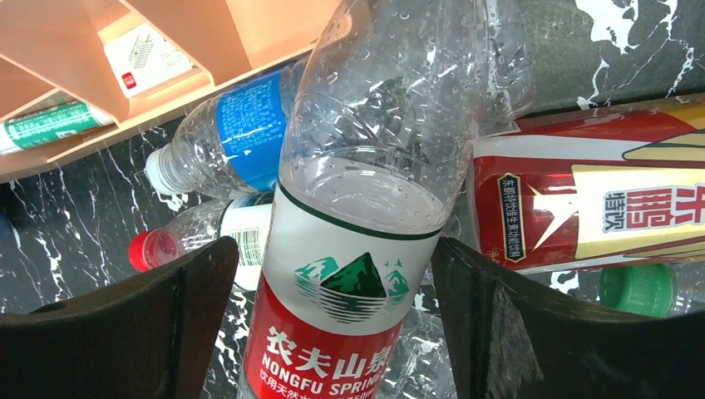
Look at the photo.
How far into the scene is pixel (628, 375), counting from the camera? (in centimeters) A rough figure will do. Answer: That's 5 cm.
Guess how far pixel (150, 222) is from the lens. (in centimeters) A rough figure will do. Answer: 31 cm, roughly.
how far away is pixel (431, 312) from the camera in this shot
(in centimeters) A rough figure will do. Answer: Maybe 25 cm.
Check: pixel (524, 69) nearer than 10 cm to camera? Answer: no
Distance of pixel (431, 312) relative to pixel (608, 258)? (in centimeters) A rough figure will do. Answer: Roughly 13 cm in a straight line.
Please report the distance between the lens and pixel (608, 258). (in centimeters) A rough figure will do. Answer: Its depth is about 14 cm.
